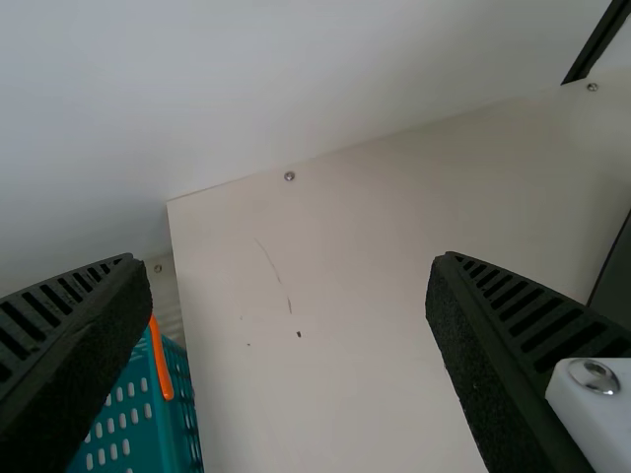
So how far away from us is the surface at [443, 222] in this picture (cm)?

48 cm

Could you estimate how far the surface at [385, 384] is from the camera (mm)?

406 mm

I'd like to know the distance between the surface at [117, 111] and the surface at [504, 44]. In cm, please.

43 cm

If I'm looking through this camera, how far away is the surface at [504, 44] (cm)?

44 cm

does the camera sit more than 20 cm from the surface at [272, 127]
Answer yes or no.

yes

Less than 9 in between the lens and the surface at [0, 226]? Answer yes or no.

no

